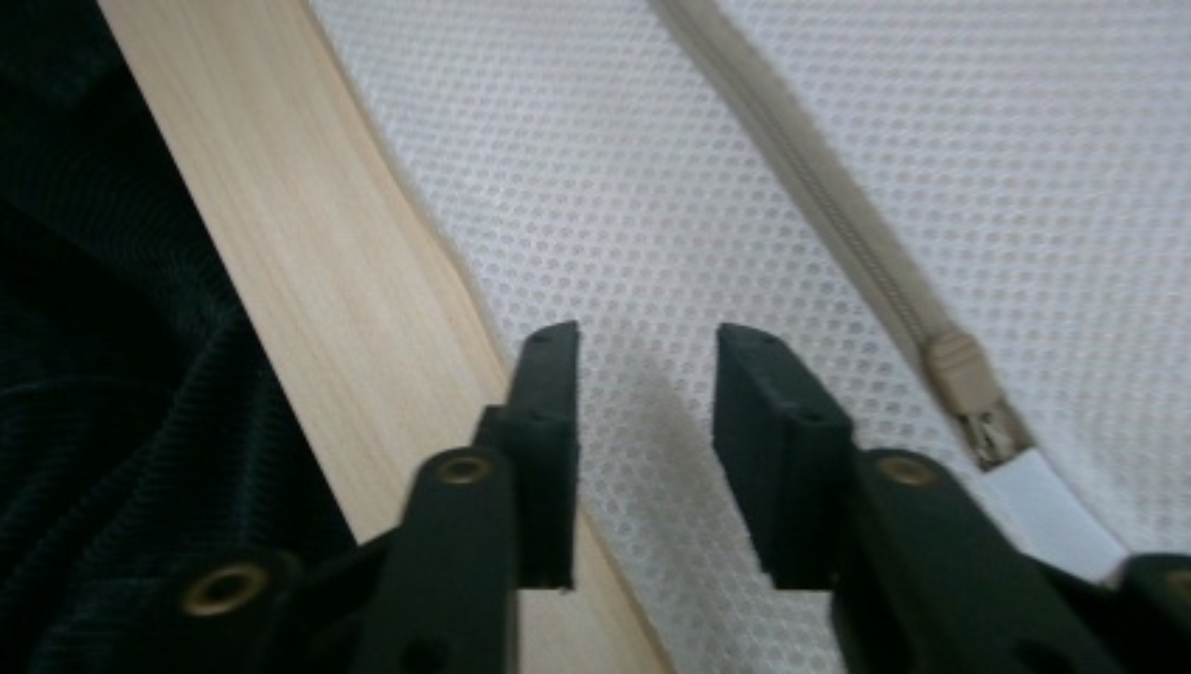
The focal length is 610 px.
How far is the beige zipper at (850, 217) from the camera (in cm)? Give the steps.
Actual span ≈ 1.3 cm
Opposite edges: (822, 238), (870, 203)
Apparent span = √((870 − 822)² + (238 − 203)²) = 59 px
Depth = focal length × actual span / apparent span = 610 × 1.3 / 59 = 13.4 cm
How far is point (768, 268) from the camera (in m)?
0.134
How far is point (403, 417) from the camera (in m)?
0.141
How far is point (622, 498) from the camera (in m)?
0.131
